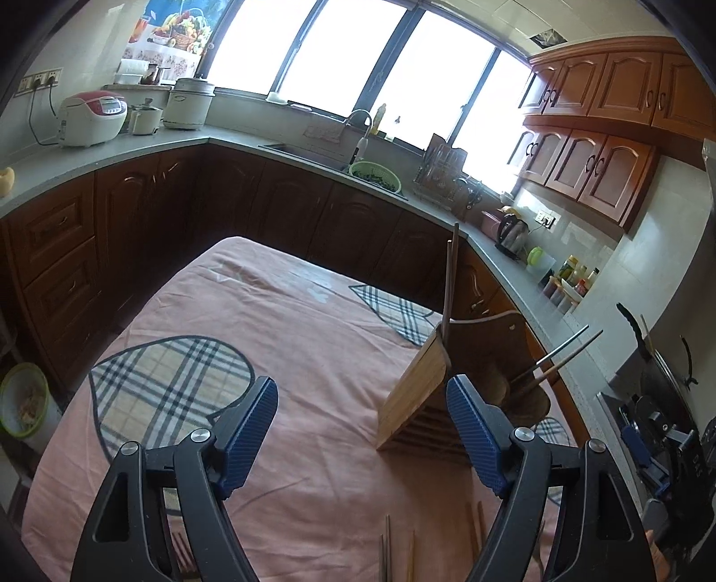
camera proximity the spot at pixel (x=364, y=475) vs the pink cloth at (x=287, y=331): The spot at pixel (x=364, y=475)
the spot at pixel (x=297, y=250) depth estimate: 139.6cm
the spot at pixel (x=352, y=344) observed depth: 39.4cm
